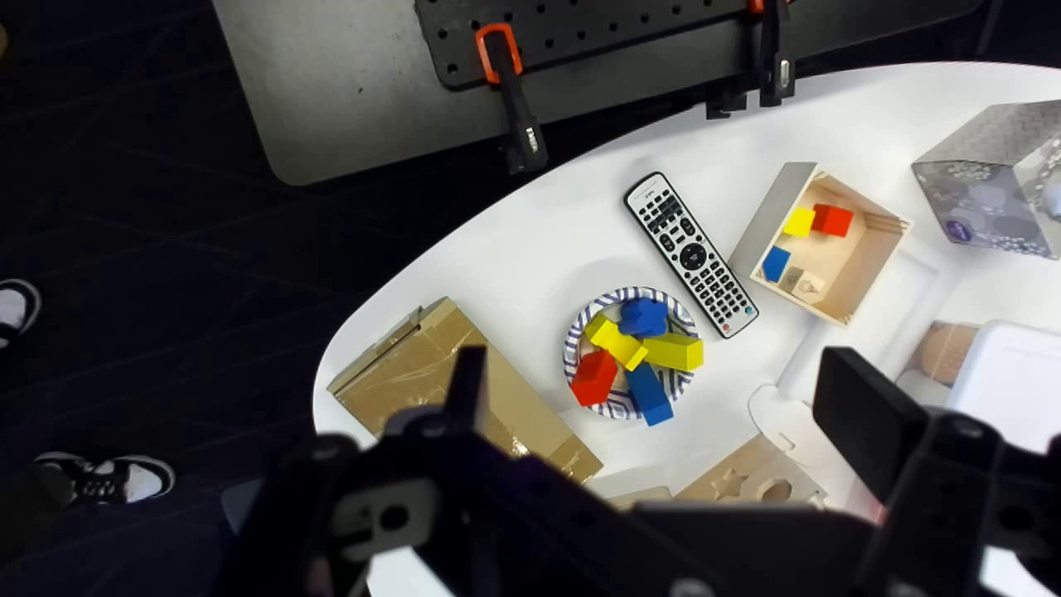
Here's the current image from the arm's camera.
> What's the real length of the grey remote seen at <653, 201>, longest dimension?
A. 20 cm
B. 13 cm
A. 20 cm
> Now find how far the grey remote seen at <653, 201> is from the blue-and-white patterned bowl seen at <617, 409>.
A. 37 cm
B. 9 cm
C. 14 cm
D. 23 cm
D. 23 cm
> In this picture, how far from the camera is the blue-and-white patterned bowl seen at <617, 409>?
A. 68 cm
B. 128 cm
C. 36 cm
A. 68 cm
